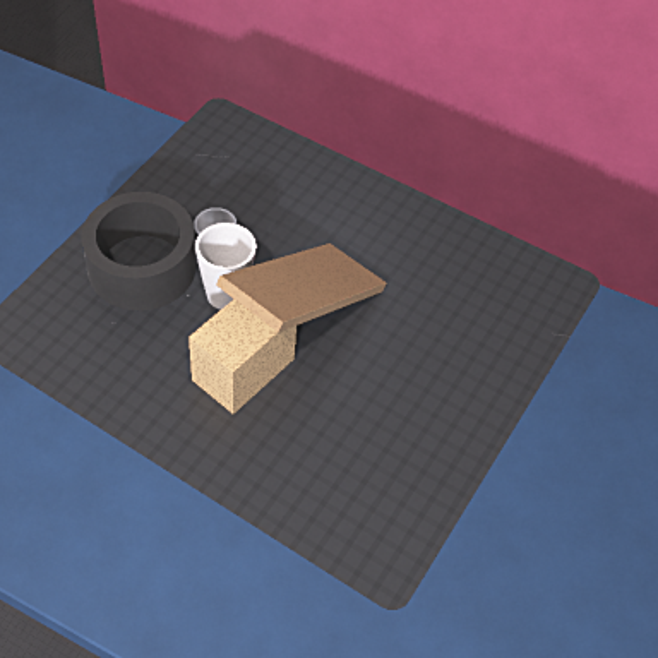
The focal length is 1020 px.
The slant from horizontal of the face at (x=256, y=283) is 31°.
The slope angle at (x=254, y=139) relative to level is 0°.
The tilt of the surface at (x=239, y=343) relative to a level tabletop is 0°.
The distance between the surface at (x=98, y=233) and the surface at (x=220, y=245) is 11 centimetres.
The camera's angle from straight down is 35°.
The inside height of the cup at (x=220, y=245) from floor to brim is 7 centimetres.
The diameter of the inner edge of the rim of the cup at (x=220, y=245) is 5 centimetres.
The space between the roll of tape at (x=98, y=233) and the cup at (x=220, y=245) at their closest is 1 centimetre.
